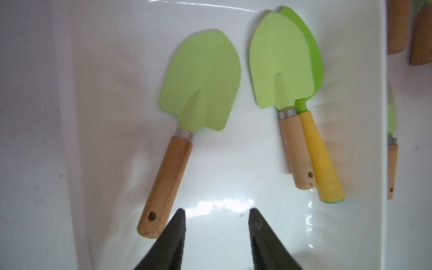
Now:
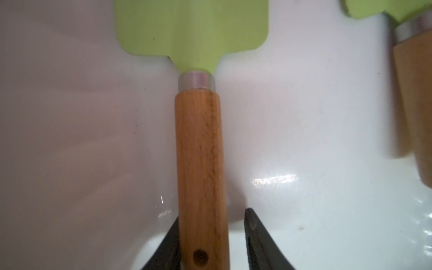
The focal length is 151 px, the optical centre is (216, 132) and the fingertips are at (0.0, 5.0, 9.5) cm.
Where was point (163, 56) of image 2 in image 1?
[174, 114]
